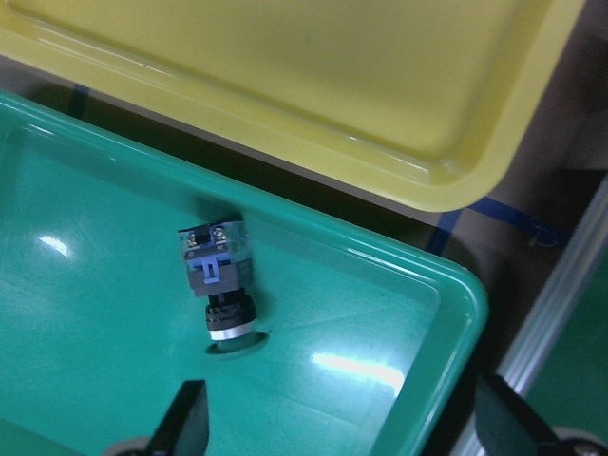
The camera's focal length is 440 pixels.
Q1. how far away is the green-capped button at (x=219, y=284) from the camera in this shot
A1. 24.5 cm

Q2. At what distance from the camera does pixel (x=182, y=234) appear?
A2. 24.5 cm

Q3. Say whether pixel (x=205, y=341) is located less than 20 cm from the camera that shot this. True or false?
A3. False

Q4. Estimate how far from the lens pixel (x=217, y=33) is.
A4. 25.5 cm

